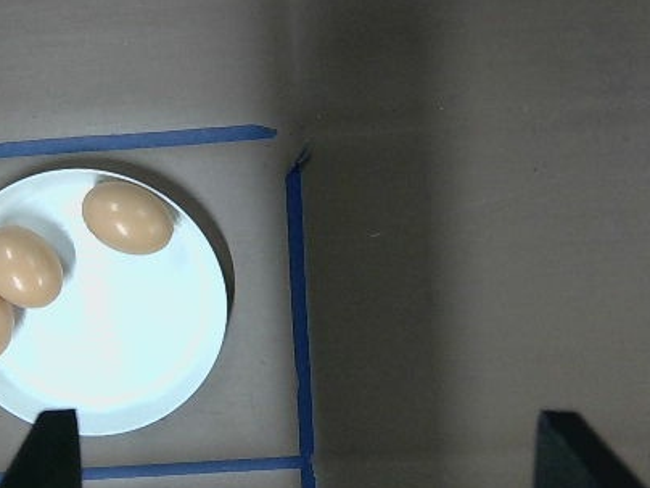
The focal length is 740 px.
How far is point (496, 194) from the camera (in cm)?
47.5
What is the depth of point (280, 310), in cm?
49.7
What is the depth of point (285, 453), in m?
0.52
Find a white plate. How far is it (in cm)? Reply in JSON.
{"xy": [126, 343], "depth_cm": 50.1}
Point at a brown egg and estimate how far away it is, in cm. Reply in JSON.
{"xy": [123, 211], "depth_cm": 45.1}
